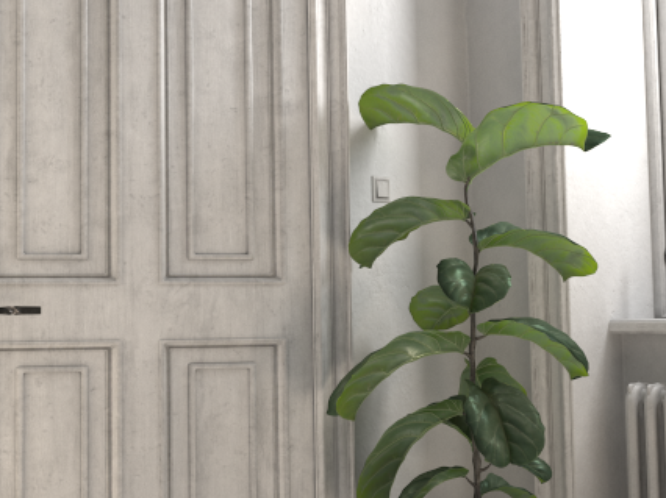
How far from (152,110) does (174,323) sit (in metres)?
0.61

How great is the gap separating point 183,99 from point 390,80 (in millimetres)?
714

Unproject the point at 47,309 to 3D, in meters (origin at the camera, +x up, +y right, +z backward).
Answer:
(-0.17, -0.78, -3.76)

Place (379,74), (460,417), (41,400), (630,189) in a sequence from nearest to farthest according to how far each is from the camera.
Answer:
(41,400) < (460,417) < (379,74) < (630,189)

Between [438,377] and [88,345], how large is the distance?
1186 millimetres

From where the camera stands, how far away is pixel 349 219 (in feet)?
13.4

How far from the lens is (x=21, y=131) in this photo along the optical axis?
12.3 ft

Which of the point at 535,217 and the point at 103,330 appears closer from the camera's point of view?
the point at 103,330

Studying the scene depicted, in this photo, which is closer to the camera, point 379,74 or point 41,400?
point 41,400

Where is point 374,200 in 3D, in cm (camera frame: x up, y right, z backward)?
(15, 12, -424)

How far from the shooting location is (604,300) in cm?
444

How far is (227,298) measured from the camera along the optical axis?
3.96 metres

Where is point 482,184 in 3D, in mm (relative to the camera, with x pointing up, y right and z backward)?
(209, 477, -4544)

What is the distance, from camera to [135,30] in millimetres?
3888

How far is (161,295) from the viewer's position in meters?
3.88

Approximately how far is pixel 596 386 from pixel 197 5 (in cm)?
169

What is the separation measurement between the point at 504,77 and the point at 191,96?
3.59 ft

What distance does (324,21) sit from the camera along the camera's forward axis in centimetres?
412

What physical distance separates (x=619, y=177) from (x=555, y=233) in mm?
658

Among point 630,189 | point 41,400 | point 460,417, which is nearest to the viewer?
point 41,400

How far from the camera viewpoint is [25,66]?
149 inches

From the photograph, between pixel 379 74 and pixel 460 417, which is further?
pixel 379 74

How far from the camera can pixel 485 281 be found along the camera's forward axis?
3.75 metres
